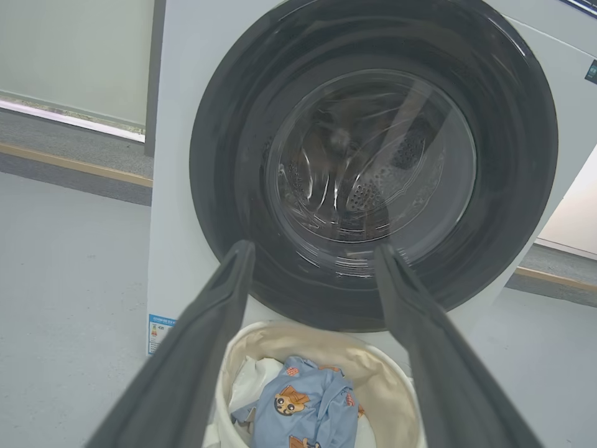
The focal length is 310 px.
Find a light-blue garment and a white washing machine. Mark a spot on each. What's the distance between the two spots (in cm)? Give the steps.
Light-blue garment: at (306, 405), depth ≈ 41.6 cm
White washing machine: at (392, 120), depth ≈ 43.4 cm
Gap across the image ≈ 40.9 cm
Depth gap = 43.4 - 41.6 = 1.8 cm
Total distance = sqrt(gap across the image^2 + depth gap^2) = sqrt(40.9^2 + 1.8^2) = 40.9 cm
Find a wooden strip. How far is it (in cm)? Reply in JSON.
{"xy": [138, 178], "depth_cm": 108.4}
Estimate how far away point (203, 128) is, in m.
0.382
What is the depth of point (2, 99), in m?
1.095
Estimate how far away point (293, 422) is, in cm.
39.1
